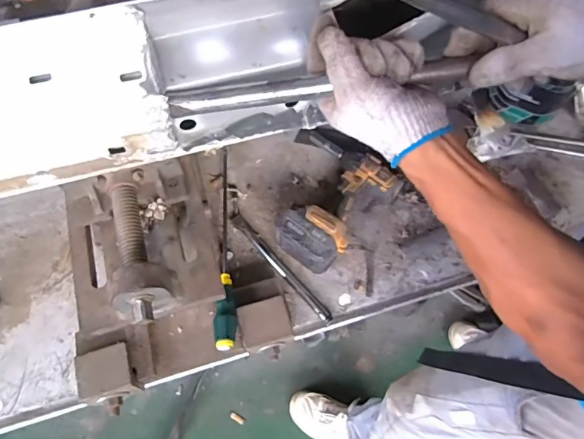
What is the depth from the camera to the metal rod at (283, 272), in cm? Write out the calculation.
Edges: (233, 216), (330, 321)
True span across the line of sight ≈ 25.7 cm
Span in the image = √((330 − 233)² + (321 − 216)²) = 143 px
Focal length ≈ 440 px
Distance from the camera = focal length × true span ÷ span in the image = 440 × 25.7 ÷ 143 = 79.1 cm
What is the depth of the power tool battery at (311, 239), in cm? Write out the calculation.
Edges: (278, 215), (336, 257)
True span across the line of sight ≈ 12.7 cm
Span in the image = √((336 − 278)² + (257 − 215)²) = 72 px
Distance from the camera = focal length × true span ÷ span in the image = 440 × 12.7 ÷ 72 = 77.6 cm
